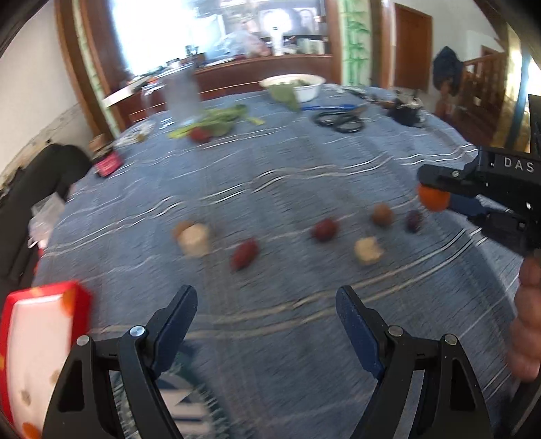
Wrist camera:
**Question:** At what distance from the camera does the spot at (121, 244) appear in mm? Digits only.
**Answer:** 216

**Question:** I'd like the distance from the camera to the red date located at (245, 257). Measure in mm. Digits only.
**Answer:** 180

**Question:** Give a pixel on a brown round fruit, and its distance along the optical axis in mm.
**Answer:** (382, 215), 186 millimetres

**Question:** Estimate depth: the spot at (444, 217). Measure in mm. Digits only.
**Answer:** 179

